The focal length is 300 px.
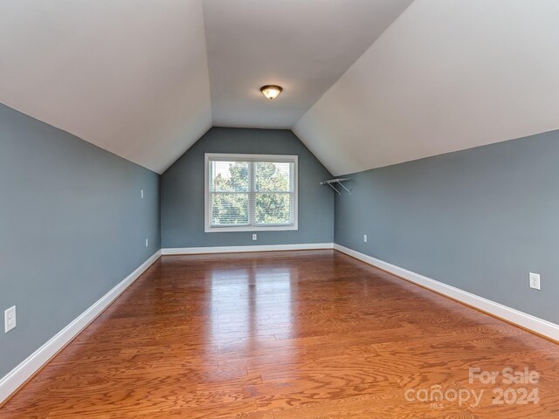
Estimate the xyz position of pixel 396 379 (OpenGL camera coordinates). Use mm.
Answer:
(680, -990, -1720)

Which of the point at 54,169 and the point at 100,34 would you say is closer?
the point at 100,34

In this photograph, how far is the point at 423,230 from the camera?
11.8 ft

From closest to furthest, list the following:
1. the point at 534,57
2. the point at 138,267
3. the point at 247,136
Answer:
1. the point at 534,57
2. the point at 138,267
3. the point at 247,136

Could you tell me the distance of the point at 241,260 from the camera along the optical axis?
5000 millimetres

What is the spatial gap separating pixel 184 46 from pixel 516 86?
99.3 inches

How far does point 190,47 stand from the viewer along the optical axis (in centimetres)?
251

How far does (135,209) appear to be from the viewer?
3934 millimetres

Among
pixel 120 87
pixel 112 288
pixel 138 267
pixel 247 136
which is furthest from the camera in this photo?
pixel 247 136

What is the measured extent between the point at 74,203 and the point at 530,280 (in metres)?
3.67

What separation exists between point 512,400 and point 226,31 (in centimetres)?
315

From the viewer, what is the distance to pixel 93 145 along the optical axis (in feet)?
8.68

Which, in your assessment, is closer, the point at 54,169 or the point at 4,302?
the point at 4,302

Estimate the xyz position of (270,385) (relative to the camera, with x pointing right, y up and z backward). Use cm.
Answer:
(-5, -100, -168)

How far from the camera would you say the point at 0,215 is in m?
1.53

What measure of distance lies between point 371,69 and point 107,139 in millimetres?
2624

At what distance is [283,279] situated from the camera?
384 cm

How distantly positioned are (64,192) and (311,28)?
90.7 inches

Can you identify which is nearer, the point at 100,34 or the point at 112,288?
the point at 100,34

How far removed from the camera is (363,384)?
5.50ft

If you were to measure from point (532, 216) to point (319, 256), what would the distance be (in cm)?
340

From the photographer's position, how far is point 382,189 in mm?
4488

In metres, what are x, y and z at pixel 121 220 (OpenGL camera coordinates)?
(-1.82, -0.13, -3.40)
